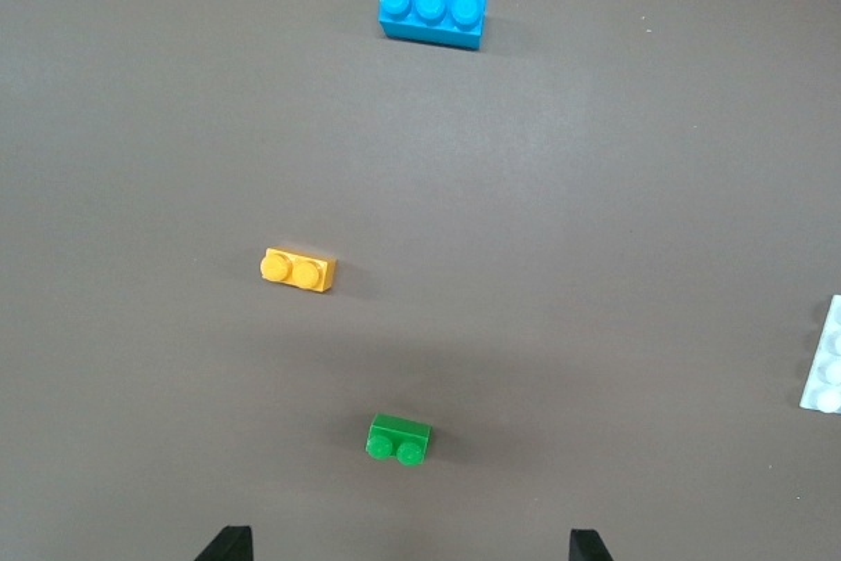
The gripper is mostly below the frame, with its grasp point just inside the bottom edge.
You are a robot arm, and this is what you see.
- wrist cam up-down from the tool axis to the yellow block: 3.8 inches up.
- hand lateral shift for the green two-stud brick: 1.8 inches to the left.
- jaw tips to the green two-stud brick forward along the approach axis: 15.6 inches.
